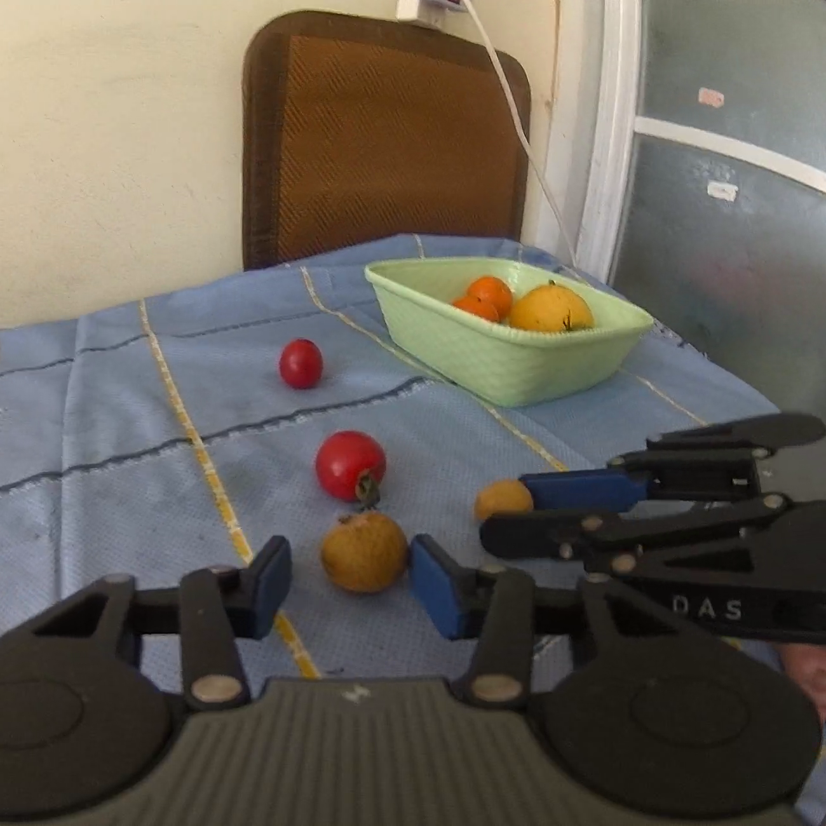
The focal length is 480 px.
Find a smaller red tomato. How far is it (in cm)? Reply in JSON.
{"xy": [300, 363], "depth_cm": 27.1}
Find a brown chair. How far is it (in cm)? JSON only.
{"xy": [383, 147], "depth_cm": 43.5}
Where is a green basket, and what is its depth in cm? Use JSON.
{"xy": [504, 369], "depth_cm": 25.2}
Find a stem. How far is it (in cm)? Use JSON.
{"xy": [368, 488], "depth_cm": 18.6}
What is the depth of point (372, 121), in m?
0.41
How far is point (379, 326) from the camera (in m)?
0.37
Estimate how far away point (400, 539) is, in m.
0.15
